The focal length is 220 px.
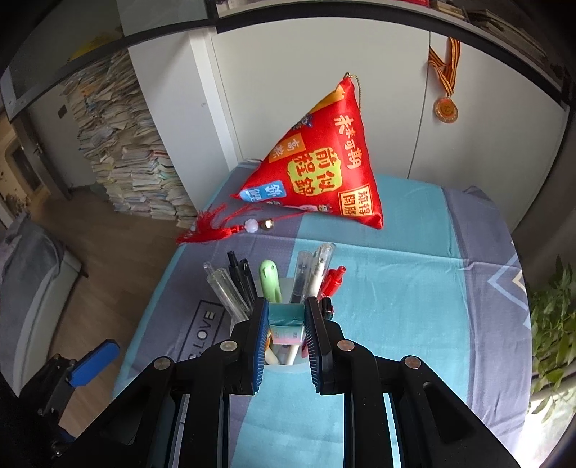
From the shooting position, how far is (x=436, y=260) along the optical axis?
0.851ft

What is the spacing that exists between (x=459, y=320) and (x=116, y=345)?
366 mm

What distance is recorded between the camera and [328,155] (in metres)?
0.24

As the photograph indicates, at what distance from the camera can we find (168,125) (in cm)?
54.6

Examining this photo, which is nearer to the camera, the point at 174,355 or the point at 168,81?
the point at 174,355

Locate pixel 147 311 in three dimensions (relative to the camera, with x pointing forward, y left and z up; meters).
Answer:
(0.261, 0.196, -0.093)

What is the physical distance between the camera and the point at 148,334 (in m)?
0.24

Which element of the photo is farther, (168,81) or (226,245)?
(168,81)

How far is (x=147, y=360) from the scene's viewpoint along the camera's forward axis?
0.22 meters

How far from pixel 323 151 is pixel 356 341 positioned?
21.8cm

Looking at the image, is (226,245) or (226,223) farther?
(226,223)

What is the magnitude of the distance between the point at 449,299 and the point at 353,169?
209mm

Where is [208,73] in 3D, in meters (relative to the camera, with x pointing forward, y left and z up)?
(0.424, 0.204, 0.454)

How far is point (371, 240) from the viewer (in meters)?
0.29

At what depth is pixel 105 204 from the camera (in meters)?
1.42

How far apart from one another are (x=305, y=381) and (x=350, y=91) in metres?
0.34

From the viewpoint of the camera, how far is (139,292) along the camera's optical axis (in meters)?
0.89

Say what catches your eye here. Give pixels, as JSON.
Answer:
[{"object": "cup", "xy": [282, 369]}, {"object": "plant", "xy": [550, 323]}]
